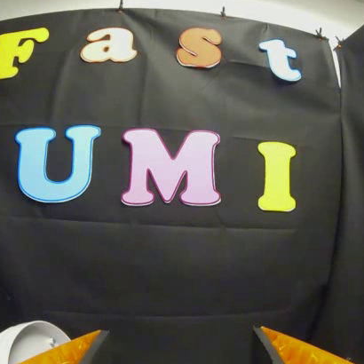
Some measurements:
How far from the camera would you say the spot at column 68, row 97 is?
103.2 cm

What is the distance between the camera and the spot at column 1, row 92?
100.3 cm

Estimate depth: the spot at column 300, row 228.
105.4 cm

